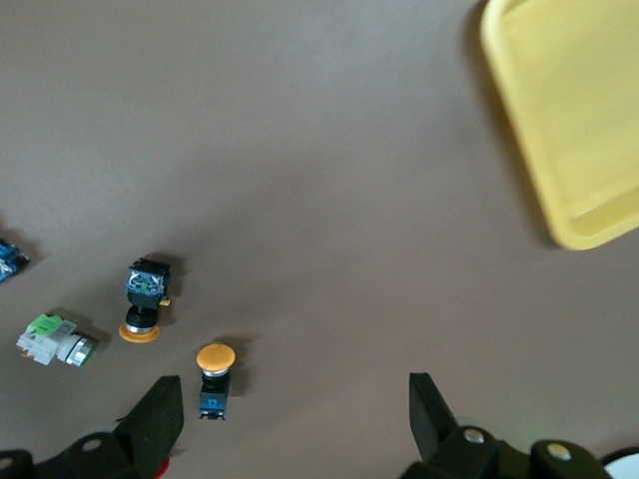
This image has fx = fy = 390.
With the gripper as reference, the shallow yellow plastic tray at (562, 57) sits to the right.
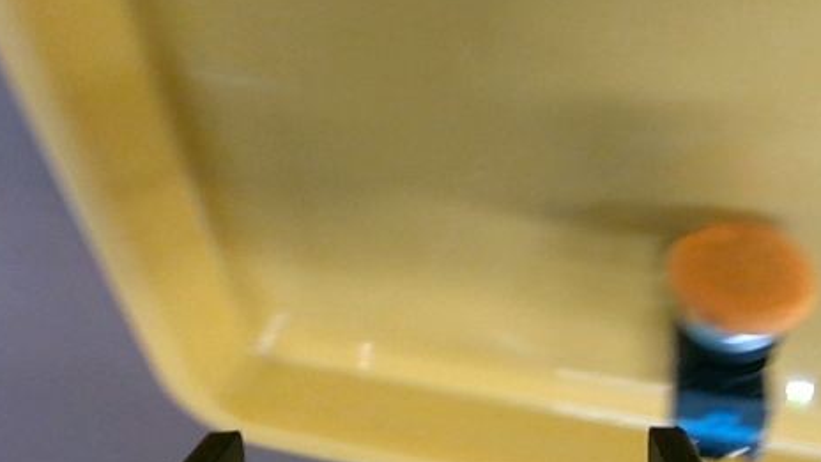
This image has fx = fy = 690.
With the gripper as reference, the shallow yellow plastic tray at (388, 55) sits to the left.
